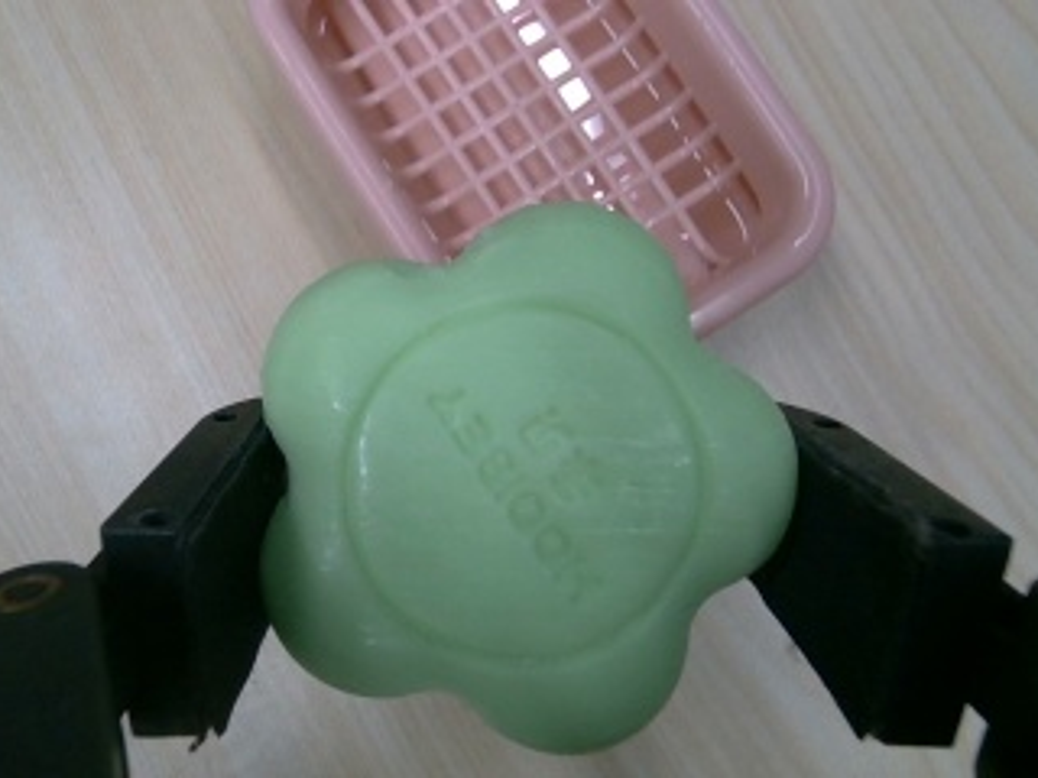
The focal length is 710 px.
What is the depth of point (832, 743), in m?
0.169
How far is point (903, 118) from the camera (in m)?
0.178
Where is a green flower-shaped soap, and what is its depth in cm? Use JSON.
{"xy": [543, 461], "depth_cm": 7.1}
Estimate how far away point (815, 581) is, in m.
0.081
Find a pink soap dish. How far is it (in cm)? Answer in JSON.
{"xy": [494, 105], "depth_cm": 16.8}
